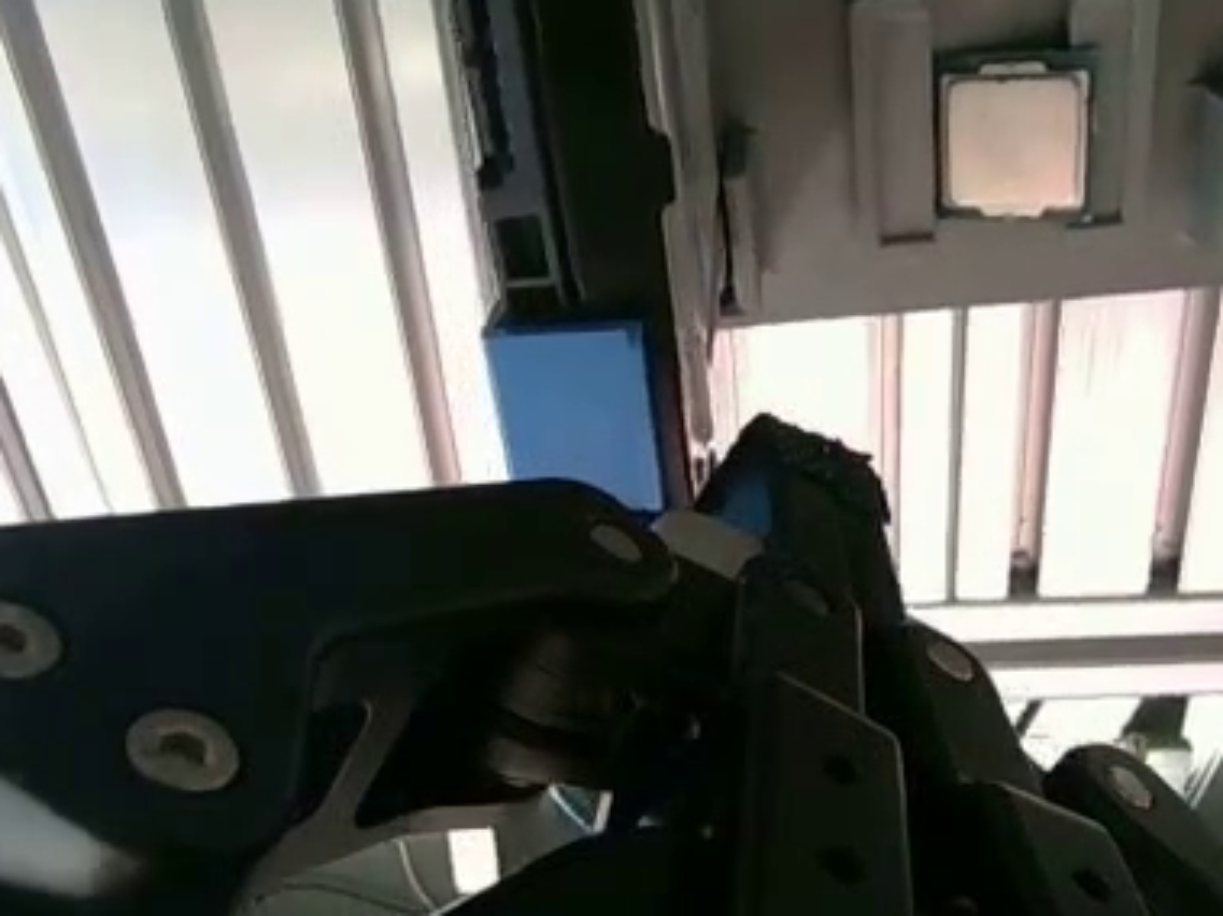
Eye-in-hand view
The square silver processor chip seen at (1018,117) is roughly 3.1 centimetres across.
